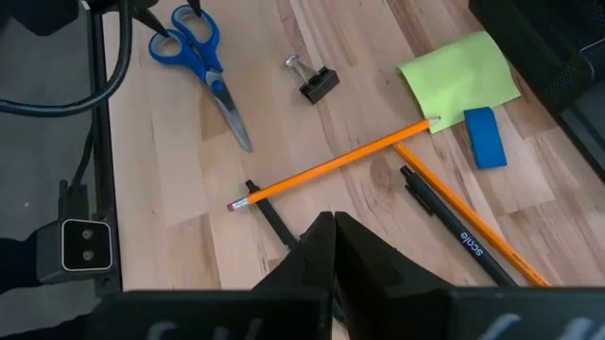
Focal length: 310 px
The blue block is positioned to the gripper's right.
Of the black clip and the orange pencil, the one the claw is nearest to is the orange pencil.
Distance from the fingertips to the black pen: 5.9 inches.
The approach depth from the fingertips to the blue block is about 5.2 inches.
